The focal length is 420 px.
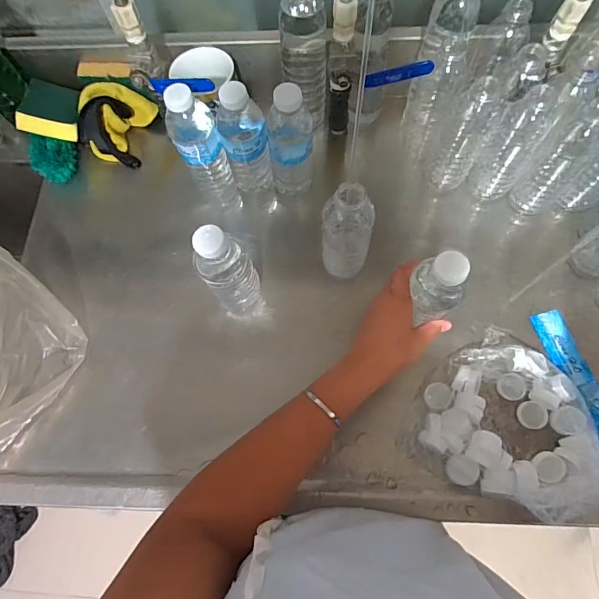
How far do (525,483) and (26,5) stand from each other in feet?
3.283

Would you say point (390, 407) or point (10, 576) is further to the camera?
point (10, 576)

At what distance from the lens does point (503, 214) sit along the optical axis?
1.962ft

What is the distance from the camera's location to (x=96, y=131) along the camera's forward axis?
62.5 centimetres

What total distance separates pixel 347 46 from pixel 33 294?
1.663ft

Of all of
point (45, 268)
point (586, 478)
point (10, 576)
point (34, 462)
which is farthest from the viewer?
point (10, 576)

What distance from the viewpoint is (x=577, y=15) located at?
1.464 feet

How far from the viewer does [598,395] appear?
0.492m

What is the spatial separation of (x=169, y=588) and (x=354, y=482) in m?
0.242

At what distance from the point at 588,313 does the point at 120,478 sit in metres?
0.622

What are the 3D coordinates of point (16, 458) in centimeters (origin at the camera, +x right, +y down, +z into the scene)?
(-35.7, 20.1, 52.6)

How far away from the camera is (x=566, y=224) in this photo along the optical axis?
586 millimetres

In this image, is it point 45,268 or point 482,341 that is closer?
point 482,341

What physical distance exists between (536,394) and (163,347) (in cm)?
46.3

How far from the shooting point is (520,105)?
1.649 feet

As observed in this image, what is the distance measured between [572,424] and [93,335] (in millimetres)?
596

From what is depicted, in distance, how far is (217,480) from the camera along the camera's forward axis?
0.360m

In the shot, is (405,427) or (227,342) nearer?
(405,427)

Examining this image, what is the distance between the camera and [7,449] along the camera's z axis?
519 mm

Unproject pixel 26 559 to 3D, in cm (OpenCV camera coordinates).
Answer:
(-84.5, 80.3, 129.5)

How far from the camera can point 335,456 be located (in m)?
0.489

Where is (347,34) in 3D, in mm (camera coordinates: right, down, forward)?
(56, -308, 479)

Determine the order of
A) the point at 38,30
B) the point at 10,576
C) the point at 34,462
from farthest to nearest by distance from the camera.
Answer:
the point at 10,576
the point at 38,30
the point at 34,462
